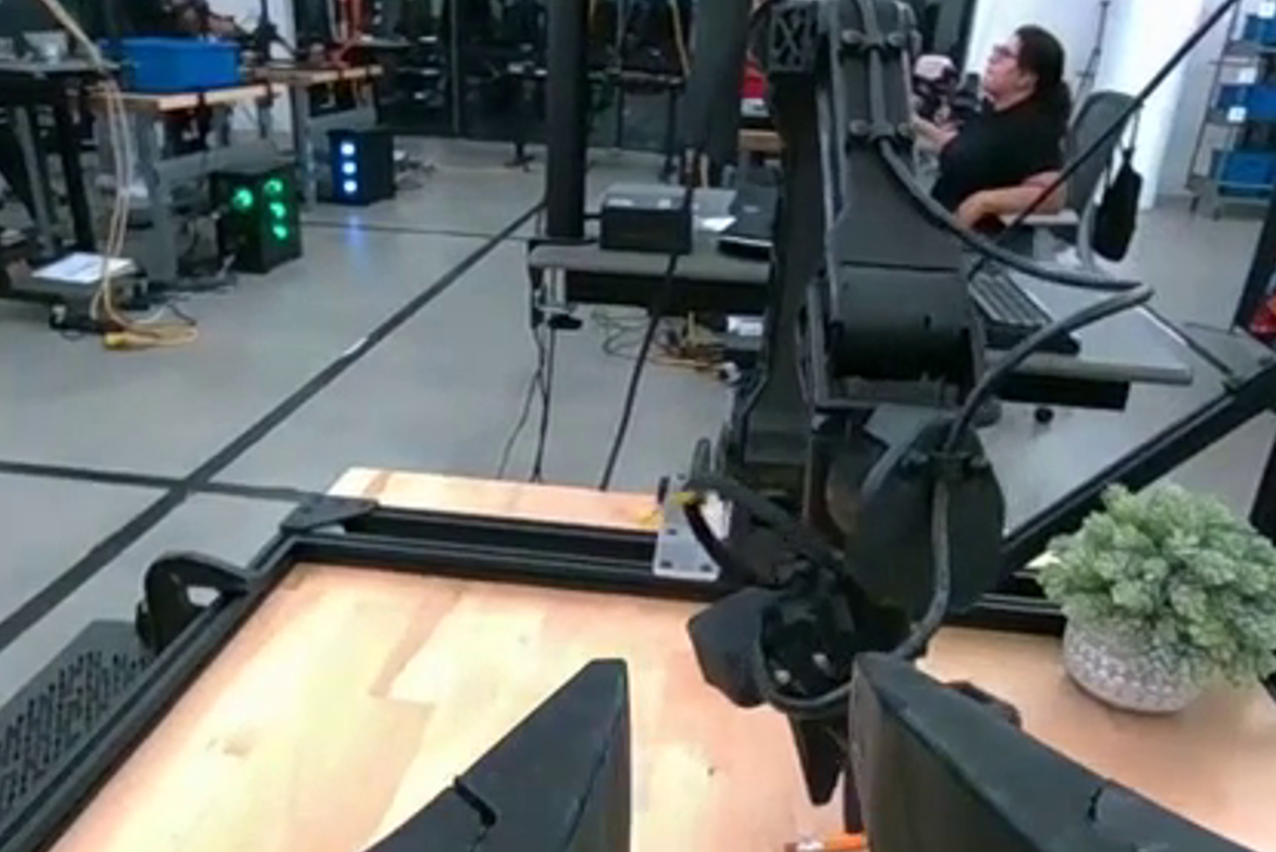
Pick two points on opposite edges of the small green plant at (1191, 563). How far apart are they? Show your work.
Real size ≈ 10.4 cm
Edge pixels: (1153, 647), (1220, 502)
Size in pixels = √((1220 − 1153)² + (647 − 502)²) = 160 px
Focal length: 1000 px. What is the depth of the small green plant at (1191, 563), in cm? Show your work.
Depth = focal length × real size / size in pixels = 1000 × 10.4 / 160 = 65.0 cm
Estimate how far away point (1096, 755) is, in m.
0.619
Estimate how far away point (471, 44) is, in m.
5.480
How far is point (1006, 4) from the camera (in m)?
4.853
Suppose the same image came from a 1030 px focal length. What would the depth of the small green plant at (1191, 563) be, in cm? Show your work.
Depth = focal length × real size / size in pixels = 1030 × 10.4 / 160 = 67.0 cm
